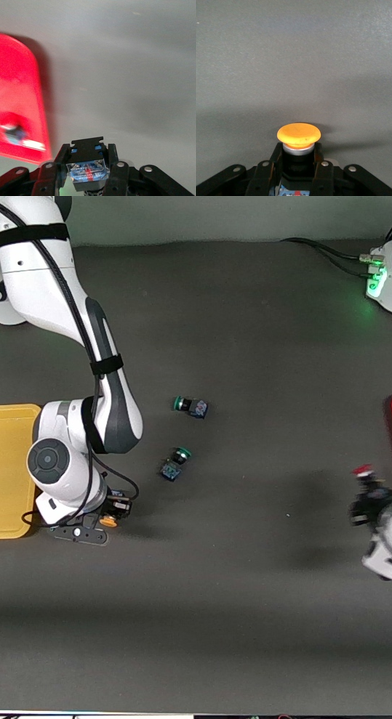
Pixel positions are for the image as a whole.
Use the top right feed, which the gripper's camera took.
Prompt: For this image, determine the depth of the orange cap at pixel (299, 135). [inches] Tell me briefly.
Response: The orange cap at pixel (299, 135) lies at roughly 5.5 in from the camera.

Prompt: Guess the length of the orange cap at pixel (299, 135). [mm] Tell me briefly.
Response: Tip to tip, the orange cap at pixel (299, 135) measures about 40 mm.

